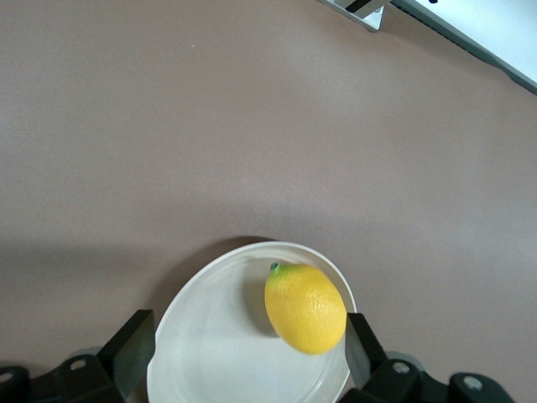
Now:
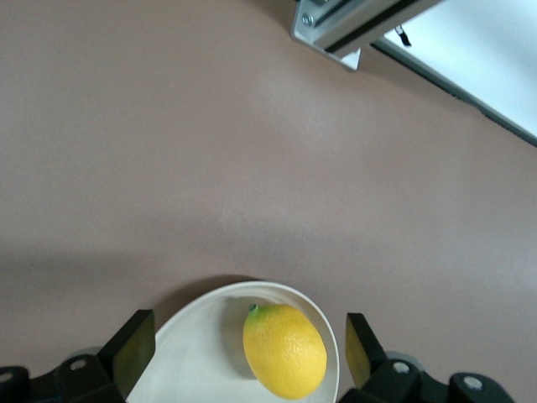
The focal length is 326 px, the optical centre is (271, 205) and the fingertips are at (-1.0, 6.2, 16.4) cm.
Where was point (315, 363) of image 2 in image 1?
[336, 319]
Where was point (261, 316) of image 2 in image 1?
[283, 274]
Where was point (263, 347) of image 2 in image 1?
[284, 303]
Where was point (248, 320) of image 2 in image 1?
[270, 277]
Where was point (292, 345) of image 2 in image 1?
[313, 302]
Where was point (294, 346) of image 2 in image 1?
[315, 302]
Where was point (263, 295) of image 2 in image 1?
[283, 256]
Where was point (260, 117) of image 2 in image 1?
[280, 78]
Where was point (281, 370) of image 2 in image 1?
[302, 325]
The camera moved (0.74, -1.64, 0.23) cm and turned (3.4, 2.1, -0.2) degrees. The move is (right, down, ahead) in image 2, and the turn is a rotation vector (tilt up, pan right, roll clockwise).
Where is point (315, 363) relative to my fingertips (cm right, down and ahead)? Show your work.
Same point in image 1: (336, 319)
Lens distortion: small
Without the rotation = (336, 319) rotated by (-3.4, -2.1, 0.2) degrees = (325, 341)
Shift in y = 341 - 363 = -22 px
Pixels from centre = 341 - 205 = 136 px
Depth = (focal length · move down - pixels from centre · move ahead) / shift = (326 · (-1.64) - 136 · 0.23) / (-22) = (-534.64 - 31.28) / (-22) = -565.92 / (-22) = 25.7 cm
Right of the camera = (x - centre x) · depth / focal length = (315 - 271) · 25.7 / 326 = 3.5 cm
Down from the camera = (y - centre y) · depth / focal length = (363 - 205) · 25.7 / 326 = 12.5 cm
From the fingertips = (right, down, depth) - fingertips = (3.5, 12.5, 25.7) - (-1.0, 6.2, 16.4) = (4.5, 6.3, 9.3) cm
Would the fingertips close on that exact spot? no
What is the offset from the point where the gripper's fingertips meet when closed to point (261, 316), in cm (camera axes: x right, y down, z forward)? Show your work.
Same point in image 1: (283, 274)
Lens distortion: small
Without the rotation = (283, 274) rotated by (-3.4, -2.1, 0.2) degrees = (271, 294)
Shift in y = 294 - 316 = -22 px
Pixels from centre = 294 - 205 = 89 px
Depth = (focal length · move down - pixels from centre · move ahead) / shift = (326 · (-1.64) - 89 · 0.23) / (-22) = (-534.64 - 20.47) / (-22) = -555.11 / (-22) = 25.2 cm
Right of the camera = (x - centre x) · depth / focal length = (261 - 271) · 25.2 / 326 = -0.8 cm
Down from the camera = (y - centre y) · depth / focal length = (316 - 205) · 25.2 / 326 = 8.6 cm
From the fingertips = (right, down, depth) - fingertips = (-0.8, 8.6, 25.2) - (-1.0, 6.2, 16.4) = (0.2, 2.4, 8.8) cm
Would the fingertips close on that exact spot? no
